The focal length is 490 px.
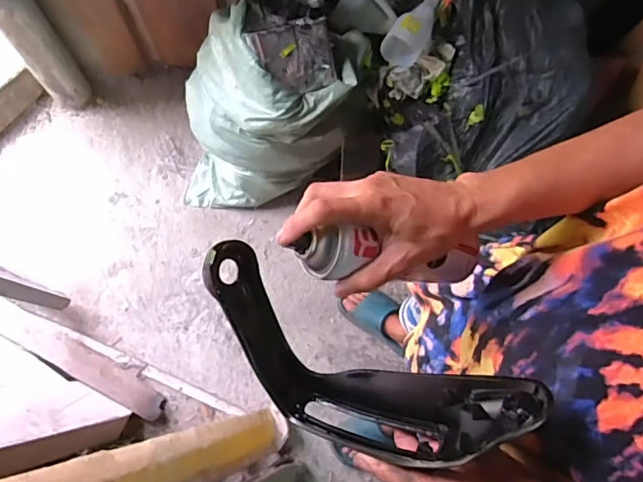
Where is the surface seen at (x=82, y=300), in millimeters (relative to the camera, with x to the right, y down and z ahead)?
(-704, 174, 1388)

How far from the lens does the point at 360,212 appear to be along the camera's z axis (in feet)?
1.216

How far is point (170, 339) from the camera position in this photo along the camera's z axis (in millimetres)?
1401

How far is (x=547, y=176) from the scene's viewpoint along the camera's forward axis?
39.2cm

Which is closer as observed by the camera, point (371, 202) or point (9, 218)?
point (371, 202)

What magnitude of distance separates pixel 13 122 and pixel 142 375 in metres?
0.903

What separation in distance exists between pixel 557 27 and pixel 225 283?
41.17 inches

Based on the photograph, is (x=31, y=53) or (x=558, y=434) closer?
(x=558, y=434)

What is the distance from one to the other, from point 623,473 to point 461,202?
0.199 metres

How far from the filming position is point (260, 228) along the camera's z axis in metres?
1.517

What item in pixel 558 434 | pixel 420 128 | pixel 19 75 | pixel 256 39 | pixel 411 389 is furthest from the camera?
pixel 19 75

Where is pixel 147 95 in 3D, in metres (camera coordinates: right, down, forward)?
(-0.563, -0.473, 1.525)

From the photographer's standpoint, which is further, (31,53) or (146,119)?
(146,119)

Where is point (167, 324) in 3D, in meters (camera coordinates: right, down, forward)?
(-0.454, 0.244, 1.408)

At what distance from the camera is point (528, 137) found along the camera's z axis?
114.7cm

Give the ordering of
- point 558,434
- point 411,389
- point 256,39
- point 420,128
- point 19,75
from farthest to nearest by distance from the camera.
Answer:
point 19,75, point 420,128, point 256,39, point 411,389, point 558,434

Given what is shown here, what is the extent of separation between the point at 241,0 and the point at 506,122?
647mm

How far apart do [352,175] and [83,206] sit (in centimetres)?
83.5

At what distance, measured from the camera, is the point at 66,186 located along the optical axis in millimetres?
1467

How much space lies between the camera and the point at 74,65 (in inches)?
52.75

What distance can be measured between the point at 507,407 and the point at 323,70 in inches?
33.31

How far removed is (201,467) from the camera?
100.9 centimetres

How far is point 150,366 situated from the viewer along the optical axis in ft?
4.505
